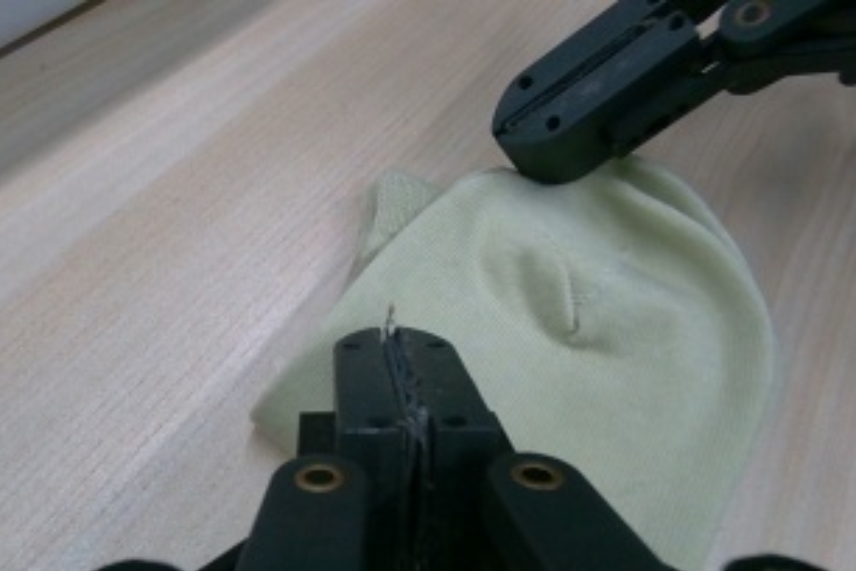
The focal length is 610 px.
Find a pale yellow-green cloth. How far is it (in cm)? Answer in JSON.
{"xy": [583, 286], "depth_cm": 11.9}
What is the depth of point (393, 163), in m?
0.16
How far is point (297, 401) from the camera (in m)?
0.11
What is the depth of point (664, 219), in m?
0.12
